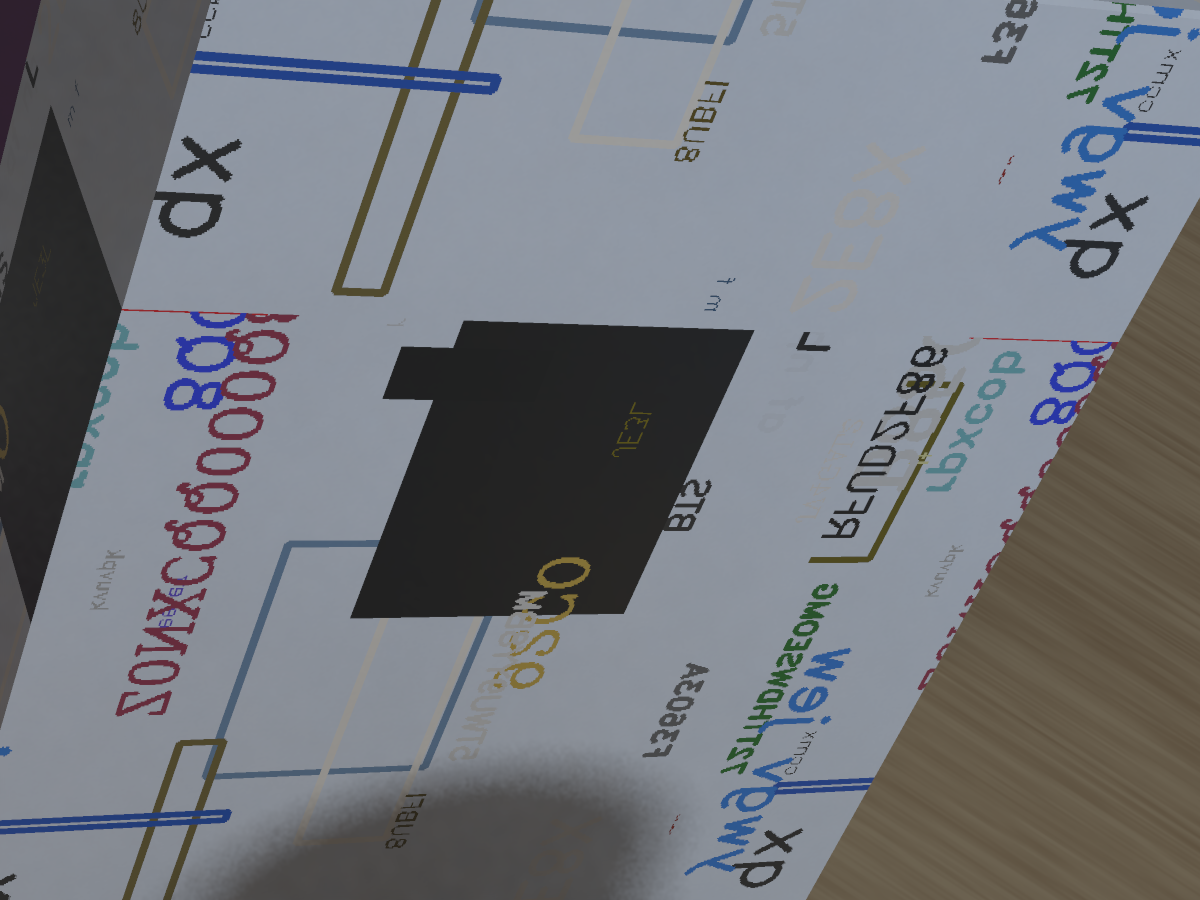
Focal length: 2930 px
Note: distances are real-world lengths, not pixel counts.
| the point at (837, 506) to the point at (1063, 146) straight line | 6.7 centimetres. |
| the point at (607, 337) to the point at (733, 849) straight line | 12.5 centimetres. |
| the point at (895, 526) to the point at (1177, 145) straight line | 7.3 centimetres. |
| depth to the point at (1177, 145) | 39.8 centimetres. |
